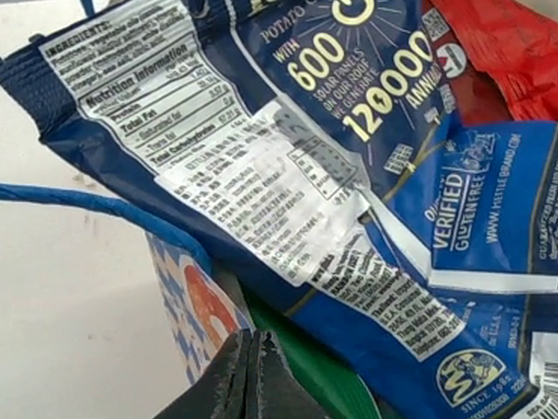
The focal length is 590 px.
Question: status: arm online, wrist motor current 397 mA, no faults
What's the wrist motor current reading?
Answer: 397 mA

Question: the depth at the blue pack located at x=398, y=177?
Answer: 20.0 cm

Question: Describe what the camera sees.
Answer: A dark tool tip at the bottom edge is near a pile of snack packets, including blue ones with printed labels, some red and green packaging, and a blue strap over a pale surface.

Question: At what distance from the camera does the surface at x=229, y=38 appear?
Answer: 19.6 cm

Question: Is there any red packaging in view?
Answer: Yes, there is red packaging at the top right.

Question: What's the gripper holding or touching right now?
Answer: It doesn't appear to be holding anything; the dark gripper tip is just in front of the packets.

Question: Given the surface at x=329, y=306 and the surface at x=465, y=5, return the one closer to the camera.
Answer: The surface at x=329, y=306

